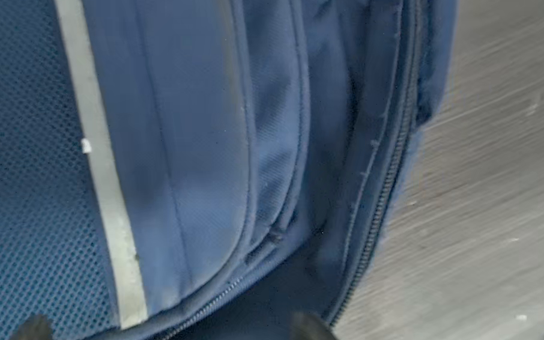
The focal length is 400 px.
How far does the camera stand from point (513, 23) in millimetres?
262

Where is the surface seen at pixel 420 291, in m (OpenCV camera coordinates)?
(0.074, 0.059, 0.257)

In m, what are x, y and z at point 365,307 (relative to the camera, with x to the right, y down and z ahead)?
(0.044, 0.066, 0.245)

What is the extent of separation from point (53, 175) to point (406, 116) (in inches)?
5.00

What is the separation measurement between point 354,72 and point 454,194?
116mm

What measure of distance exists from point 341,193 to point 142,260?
0.085 metres

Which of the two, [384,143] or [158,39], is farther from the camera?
[384,143]

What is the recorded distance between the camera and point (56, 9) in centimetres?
10.7

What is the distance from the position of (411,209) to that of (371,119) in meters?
0.095

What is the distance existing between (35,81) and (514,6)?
261 millimetres

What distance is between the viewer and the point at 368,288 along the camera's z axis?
0.244m

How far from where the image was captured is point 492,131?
0.263m

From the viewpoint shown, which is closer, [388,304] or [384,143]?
[384,143]

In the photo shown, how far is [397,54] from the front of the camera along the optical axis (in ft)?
0.532

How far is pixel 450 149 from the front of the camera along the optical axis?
25.4 cm

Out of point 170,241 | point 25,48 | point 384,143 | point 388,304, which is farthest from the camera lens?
point 388,304

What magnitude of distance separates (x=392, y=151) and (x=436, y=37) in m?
0.044

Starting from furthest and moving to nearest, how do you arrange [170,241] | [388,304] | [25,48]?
[388,304]
[170,241]
[25,48]

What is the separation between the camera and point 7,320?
0.362ft

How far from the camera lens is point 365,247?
17.5cm

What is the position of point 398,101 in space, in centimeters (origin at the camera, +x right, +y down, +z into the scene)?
(4.4, -2.5, 16.4)

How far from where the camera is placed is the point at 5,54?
103mm

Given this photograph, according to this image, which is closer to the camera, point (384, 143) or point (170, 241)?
point (170, 241)
